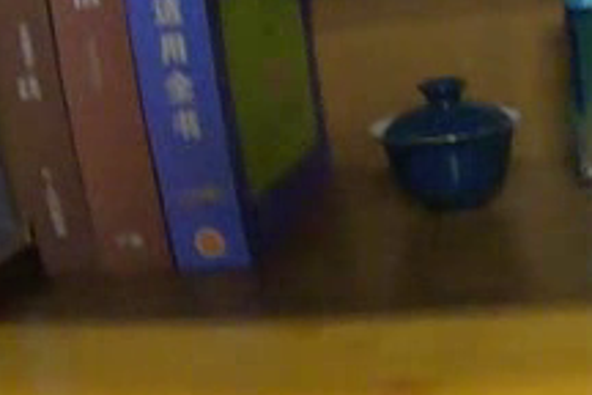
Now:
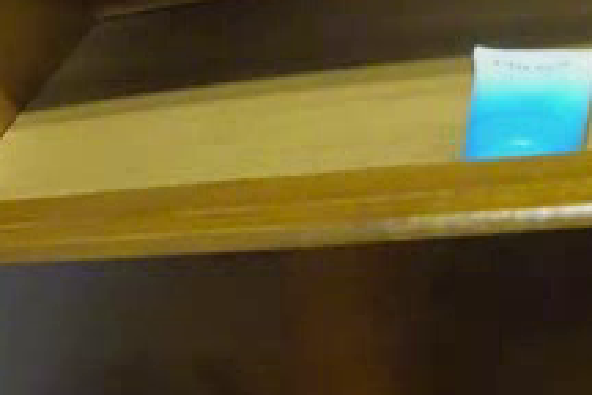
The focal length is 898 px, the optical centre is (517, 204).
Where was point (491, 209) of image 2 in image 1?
moved
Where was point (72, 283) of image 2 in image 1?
moved
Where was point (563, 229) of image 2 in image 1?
moved
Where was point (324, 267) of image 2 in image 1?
moved
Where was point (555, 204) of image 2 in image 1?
moved
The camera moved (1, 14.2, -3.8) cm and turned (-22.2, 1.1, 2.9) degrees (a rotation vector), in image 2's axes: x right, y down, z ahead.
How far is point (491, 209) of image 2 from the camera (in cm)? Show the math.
Match in image 1: it moved, so can't triangulate
Estimated depth ≈ 10.4 cm
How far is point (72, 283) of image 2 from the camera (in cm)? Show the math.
Match in image 1: it moved, so can't triangulate
Estimated depth ≈ 11.1 cm
